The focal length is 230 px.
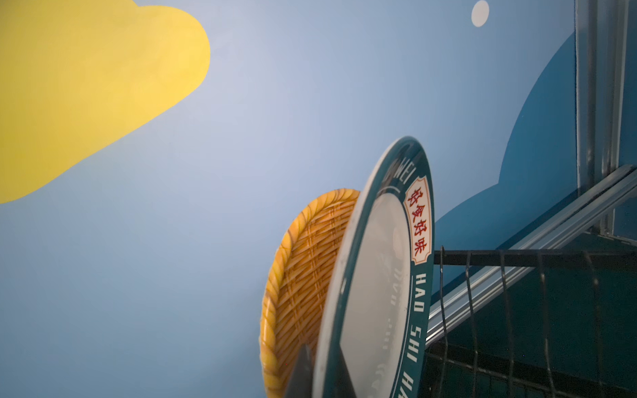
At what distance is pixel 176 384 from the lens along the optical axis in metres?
0.29

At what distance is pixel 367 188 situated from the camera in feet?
0.30

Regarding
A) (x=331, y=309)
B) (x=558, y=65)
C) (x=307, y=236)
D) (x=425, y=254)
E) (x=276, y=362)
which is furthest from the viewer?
(x=558, y=65)

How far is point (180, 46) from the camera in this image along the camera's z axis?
0.726ft

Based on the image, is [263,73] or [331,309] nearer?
[331,309]

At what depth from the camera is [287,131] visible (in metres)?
0.26

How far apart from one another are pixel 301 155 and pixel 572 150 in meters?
0.48

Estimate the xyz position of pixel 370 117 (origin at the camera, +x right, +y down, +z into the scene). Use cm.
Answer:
(6.3, -9.1, 28.9)

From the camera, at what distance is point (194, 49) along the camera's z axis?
8.84 inches

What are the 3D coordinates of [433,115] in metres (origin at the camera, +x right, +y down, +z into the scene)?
(0.152, -0.101, 0.315)

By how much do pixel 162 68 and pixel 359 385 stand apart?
0.29 m

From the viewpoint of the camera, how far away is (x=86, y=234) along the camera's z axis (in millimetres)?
226

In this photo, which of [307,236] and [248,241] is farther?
[248,241]

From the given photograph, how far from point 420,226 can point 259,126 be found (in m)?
0.19

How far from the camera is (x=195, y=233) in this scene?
25.6cm

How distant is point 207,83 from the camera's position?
232 mm

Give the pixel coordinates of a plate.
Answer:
[375, 278]

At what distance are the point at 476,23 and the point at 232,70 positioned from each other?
0.30 meters
